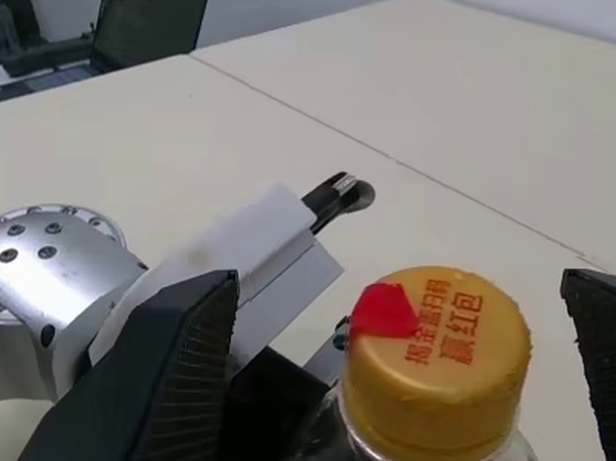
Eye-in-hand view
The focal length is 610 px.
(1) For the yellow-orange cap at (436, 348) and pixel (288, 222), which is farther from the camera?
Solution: Pixel (288, 222).
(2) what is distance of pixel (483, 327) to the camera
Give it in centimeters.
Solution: 9.0 cm.
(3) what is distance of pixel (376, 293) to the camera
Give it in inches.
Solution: 3.6 in.
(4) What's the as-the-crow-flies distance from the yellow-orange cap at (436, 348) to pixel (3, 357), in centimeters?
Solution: 15.4 cm.
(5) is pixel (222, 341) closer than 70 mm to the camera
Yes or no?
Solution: No.
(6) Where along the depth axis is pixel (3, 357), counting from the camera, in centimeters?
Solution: 18.9 cm.
